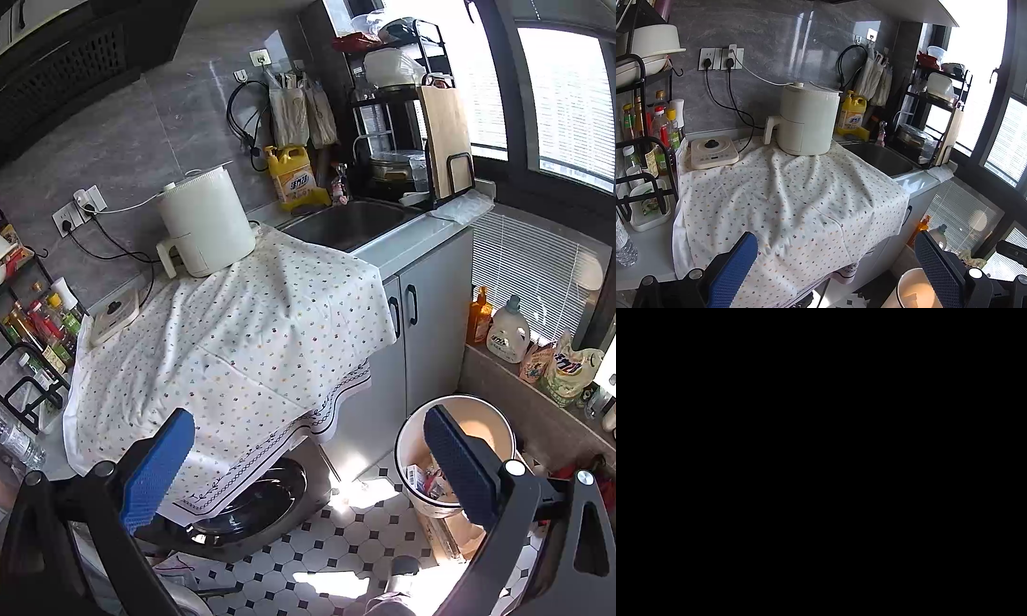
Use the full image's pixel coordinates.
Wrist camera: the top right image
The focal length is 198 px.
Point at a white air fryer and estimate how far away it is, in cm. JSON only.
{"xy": [806, 120], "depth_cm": 66.3}
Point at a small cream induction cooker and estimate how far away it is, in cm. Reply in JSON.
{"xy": [713, 155], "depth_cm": 57.2}
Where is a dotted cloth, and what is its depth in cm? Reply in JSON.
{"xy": [787, 197], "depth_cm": 52.5}
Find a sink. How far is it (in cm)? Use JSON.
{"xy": [880, 158], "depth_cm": 106.2}
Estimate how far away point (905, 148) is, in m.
0.985
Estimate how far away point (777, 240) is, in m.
0.390
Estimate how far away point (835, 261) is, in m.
0.535
